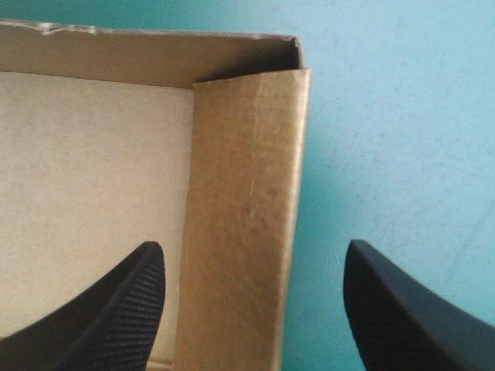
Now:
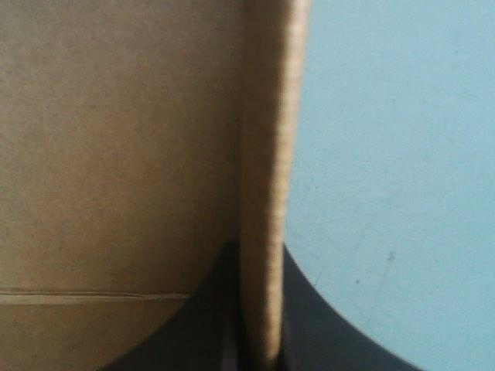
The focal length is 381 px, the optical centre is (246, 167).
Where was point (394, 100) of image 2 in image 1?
[491, 18]
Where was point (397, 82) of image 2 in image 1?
out of view
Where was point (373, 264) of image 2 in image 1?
[474, 300]
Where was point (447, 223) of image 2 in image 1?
out of view
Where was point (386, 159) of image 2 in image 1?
[485, 129]
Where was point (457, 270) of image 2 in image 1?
out of view
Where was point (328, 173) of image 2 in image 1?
[384, 173]
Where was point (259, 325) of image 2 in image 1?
on the gripper
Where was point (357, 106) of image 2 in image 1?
[423, 47]
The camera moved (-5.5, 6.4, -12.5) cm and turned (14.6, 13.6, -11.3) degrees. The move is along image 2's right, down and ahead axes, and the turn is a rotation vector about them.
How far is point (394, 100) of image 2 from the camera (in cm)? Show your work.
In image 1: (491, 18)
Lens distortion: small
With the camera's turn undone = (491, 18) rotated by (-14.6, -13.6, 11.3) degrees = (382, 166)
Disparity in y = 166 - 100 = 66 px
Pixels from centre = 166 - 167 = -1 px
Depth = (focal length · move down - pixels from centre · move ahead) / disparity = (381 · 6.4 - (-1) · (-12.5)) / 66 = (2438.4 - 12.5) / 66 = 2425.9 / 66 = 36.8 cm
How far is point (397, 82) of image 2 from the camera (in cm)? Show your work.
In image 1: out of view, so can't triangulate
Depth ≈ 36.9 cm
